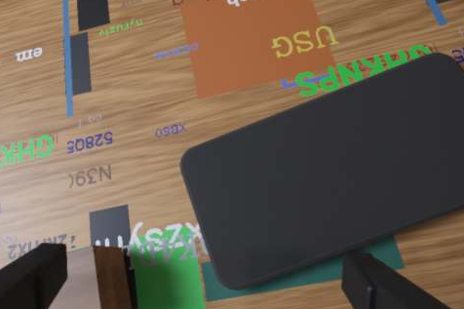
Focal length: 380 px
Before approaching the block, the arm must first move 0.045 metres to the left and 0.037 metres down.
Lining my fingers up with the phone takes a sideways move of 0.063 metres to the right.
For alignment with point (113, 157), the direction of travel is left.
